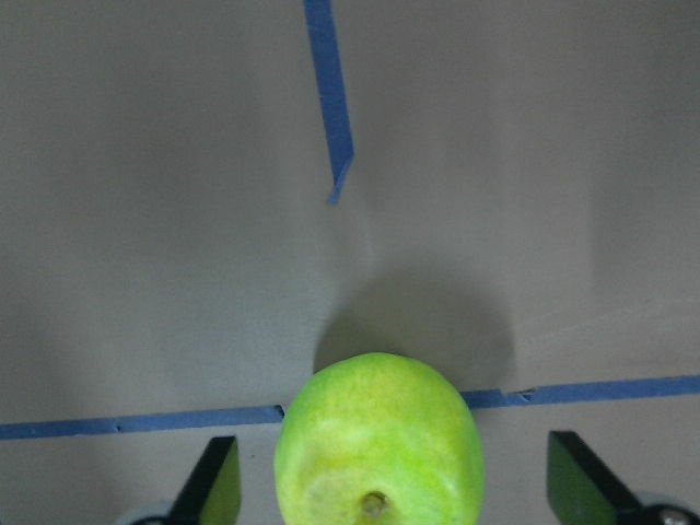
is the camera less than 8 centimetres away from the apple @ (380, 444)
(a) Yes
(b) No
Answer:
(b) No
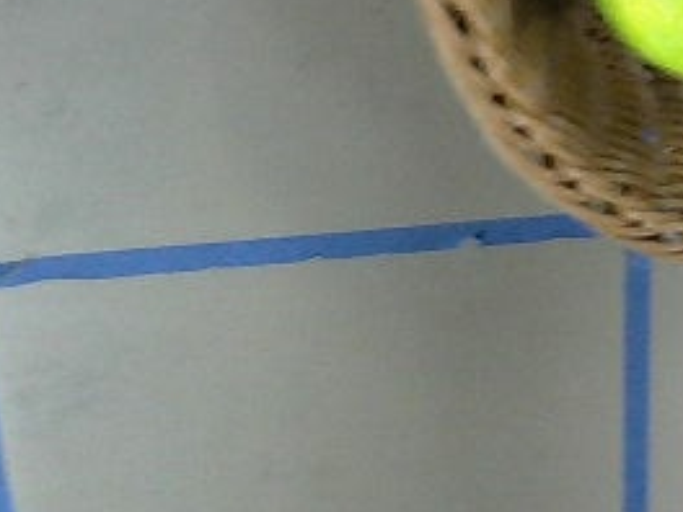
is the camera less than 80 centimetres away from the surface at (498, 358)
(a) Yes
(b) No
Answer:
(a) Yes
